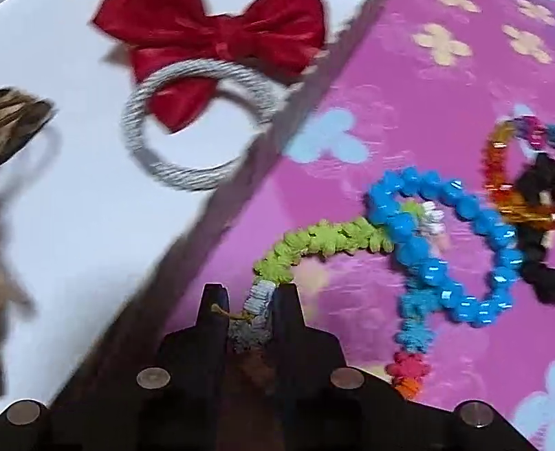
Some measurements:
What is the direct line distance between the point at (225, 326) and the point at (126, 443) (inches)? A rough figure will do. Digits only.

2

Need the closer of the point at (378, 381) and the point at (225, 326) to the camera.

point at (378, 381)

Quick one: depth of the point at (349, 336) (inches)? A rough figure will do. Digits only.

5

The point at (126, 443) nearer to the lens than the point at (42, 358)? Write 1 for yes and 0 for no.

1

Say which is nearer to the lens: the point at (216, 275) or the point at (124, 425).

point at (124, 425)

